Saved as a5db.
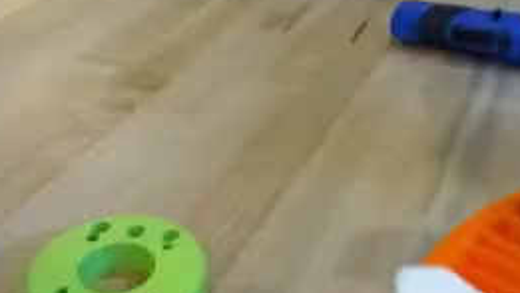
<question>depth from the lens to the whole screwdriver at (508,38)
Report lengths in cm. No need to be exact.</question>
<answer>approx. 59 cm</answer>
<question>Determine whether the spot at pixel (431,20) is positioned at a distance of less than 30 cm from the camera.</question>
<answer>no</answer>
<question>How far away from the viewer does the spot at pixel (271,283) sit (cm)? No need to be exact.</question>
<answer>approx. 39 cm</answer>
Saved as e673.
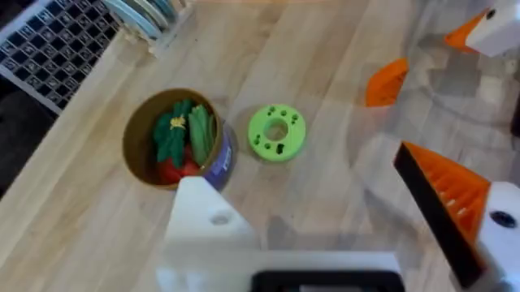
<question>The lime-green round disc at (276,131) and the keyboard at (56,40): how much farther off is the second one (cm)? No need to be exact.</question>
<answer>approx. 83 cm</answer>
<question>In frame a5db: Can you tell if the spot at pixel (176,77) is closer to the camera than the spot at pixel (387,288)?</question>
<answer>no</answer>
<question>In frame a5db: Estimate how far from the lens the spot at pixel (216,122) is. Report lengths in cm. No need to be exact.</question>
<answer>approx. 53 cm</answer>
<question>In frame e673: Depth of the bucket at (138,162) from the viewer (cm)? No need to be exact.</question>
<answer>approx. 42 cm</answer>
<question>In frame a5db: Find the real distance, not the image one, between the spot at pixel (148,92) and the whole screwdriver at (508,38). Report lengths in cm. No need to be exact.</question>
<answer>approx. 29 cm</answer>
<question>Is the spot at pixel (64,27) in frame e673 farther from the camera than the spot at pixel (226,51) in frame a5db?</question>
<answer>yes</answer>
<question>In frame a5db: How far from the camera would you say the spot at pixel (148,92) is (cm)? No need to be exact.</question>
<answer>approx. 57 cm</answer>
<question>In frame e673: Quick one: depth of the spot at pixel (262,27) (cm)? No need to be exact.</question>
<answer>approx. 58 cm</answer>
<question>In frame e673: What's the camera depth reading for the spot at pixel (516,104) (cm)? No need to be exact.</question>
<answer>approx. 42 cm</answer>
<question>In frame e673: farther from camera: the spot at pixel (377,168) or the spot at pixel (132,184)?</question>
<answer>the spot at pixel (132,184)</answer>
